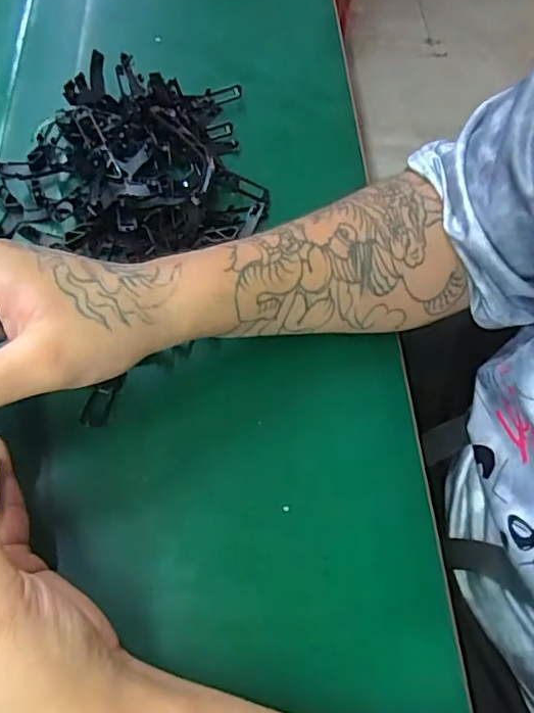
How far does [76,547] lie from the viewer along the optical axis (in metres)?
0.317

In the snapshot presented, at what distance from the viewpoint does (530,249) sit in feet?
1.146

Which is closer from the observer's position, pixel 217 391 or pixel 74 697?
pixel 74 697

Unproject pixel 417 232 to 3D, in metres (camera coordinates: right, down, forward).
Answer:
(0.093, -0.077, 0.375)

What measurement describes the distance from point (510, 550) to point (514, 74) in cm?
165.9

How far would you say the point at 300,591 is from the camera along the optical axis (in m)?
0.339

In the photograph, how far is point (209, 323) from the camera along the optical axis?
1.040ft

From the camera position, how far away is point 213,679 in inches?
12.09

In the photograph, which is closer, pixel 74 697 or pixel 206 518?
pixel 74 697

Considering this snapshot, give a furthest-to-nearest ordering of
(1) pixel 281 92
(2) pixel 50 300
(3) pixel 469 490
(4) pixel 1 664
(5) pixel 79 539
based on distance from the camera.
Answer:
(1) pixel 281 92 → (3) pixel 469 490 → (5) pixel 79 539 → (2) pixel 50 300 → (4) pixel 1 664

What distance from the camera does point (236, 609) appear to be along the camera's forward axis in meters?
0.325

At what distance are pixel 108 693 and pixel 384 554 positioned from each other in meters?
0.184

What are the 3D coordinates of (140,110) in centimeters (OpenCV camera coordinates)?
(-9.5, -18.1, 42.8)

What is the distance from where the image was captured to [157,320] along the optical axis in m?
0.293

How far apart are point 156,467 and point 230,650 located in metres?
0.108

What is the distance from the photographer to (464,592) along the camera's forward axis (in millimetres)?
423

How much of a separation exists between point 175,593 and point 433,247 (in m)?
0.259

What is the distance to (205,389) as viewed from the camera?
37.7 centimetres

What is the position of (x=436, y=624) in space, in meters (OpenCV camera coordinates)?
(0.098, 0.158, 0.354)

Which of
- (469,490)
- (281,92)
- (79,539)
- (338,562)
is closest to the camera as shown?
(79,539)

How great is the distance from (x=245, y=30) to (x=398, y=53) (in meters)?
1.250

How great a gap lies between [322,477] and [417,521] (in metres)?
0.065

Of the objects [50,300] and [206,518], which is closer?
[50,300]
